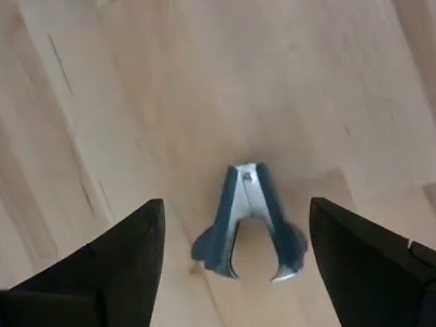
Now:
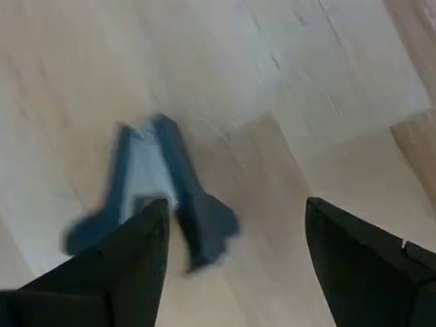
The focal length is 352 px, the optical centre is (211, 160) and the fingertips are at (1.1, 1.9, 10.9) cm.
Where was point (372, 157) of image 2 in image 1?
[408, 205]
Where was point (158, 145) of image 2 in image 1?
[254, 182]
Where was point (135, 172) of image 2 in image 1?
[238, 202]
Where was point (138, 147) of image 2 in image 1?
[238, 182]
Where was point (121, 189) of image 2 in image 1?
[227, 214]
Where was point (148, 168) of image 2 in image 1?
[251, 202]
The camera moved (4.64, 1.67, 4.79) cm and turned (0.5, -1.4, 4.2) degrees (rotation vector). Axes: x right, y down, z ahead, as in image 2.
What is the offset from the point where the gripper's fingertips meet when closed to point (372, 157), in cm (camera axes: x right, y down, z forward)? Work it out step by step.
Match in image 1: (408, 205)
Lens distortion: small
With the camera's turn undone = (408, 205) rotated by (-0.5, 1.4, -4.2) degrees = (423, 194)
Parallax in x = 423 - 372 = 51 px
Pixels from centre = 423 - 211 = 212 px
Depth = (focal length * move right - pixels from centre * move ahead) / parallax = (352 * 4.64 - 212 * 4.79) / 51 = (1633.28 - 1015.48) / 51 = 617.8 / 51 = 12.1 cm
Right of the camera = (x - centre x) * depth / focal length = (372 - 211) * 12.1 / 352 = 5.5 cm
Down from the camera = (y - centre y) * depth / focal length = (157 - 160) * 12.1 / 352 = -0.1 cm
Offset = (right, down, depth) - fingertips = (5.5, -0.1, 12.1) - (1.1, 1.9, 10.9) = (4.4, -2.0, 1.2) cm
If I closed now, would that point be between the fingertips? no
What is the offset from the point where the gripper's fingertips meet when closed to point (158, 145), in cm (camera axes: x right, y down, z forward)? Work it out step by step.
Match in image 1: (254, 182)
Lens distortion: small
With the camera's turn undone = (254, 182) rotated by (-0.5, 1.4, -4.2) degrees = (264, 182)
Parallax in x = 264 - 158 = 106 px
Pixels from centre = 264 - 211 = 53 px
Depth = (focal length * move right - pixels from centre * move ahead) / parallax = (352 * 4.64 - 53 * 4.79) / 106 = (1633.28 - 253.87) / 106 = 1379.41 / 106 = 13.0 cm
Right of the camera = (x - centre x) * depth / focal length = (158 - 211) * 13.0 / 352 = -2.0 cm
Down from the camera = (y - centre y) * depth / focal length = (145 - 160) * 13.0 / 352 = -0.6 cm
Offset = (right, down, depth) - fingertips = (-2.0, -0.6, 13.0) - (1.1, 1.9, 10.9) = (-3.1, -2.5, 2.1) cm
If I closed now, would that point be between the fingertips? no
